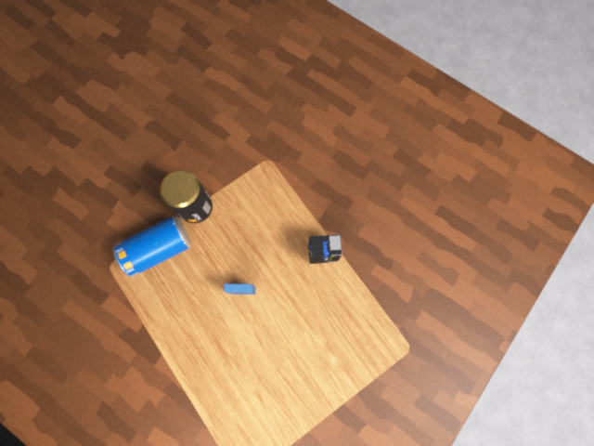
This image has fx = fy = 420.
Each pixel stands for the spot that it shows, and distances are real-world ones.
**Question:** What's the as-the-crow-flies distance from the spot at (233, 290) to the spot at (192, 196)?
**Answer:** 17.0 cm.

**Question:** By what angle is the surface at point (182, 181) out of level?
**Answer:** 0 degrees.

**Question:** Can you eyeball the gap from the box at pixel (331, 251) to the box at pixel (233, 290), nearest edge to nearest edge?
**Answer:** 10.8 cm.

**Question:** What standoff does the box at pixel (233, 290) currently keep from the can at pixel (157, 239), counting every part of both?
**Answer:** 9.8 cm.

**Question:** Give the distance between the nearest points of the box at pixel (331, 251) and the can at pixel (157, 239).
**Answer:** 21.3 cm.

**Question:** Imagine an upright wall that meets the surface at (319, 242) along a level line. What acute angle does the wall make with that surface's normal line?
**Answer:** 0 degrees.

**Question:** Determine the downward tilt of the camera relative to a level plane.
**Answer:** 77 degrees.

